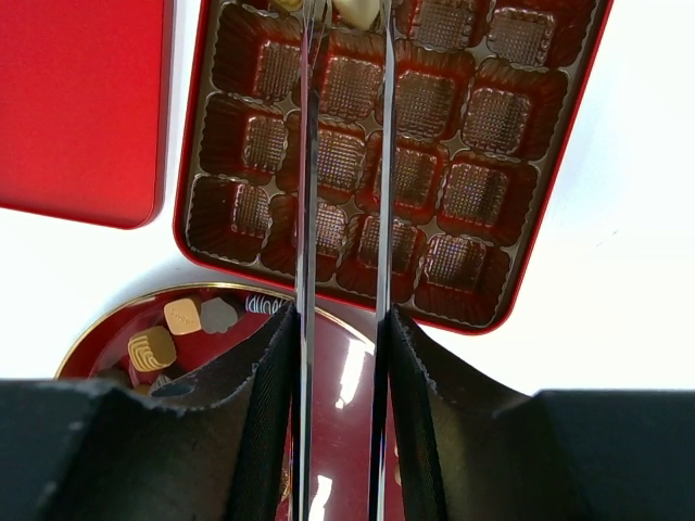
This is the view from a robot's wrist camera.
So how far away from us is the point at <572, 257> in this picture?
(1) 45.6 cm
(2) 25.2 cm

2

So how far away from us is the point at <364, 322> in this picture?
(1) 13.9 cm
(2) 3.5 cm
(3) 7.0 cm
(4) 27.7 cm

4

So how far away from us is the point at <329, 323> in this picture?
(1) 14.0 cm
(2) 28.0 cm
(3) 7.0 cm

2

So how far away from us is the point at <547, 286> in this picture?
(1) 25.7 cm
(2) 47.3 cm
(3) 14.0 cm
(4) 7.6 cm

1

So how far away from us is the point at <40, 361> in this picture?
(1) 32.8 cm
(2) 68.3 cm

1

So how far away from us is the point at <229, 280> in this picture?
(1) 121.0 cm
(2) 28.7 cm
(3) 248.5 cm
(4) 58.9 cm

2

